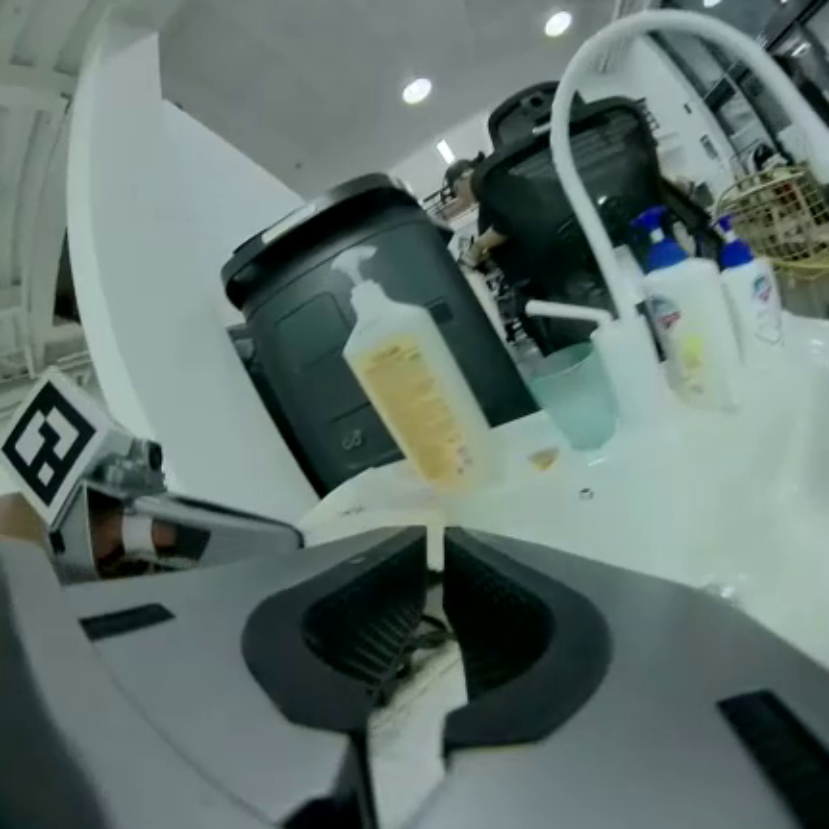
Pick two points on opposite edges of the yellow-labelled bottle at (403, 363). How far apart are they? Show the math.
True size ≈ 29.8 cm
Edges: (341, 255), (473, 485)
Apparent size = √((473 − 341)² + (485 − 255)²) = 265 px
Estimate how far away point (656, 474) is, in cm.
24.8
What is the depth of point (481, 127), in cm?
448.2
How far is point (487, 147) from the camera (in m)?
4.648
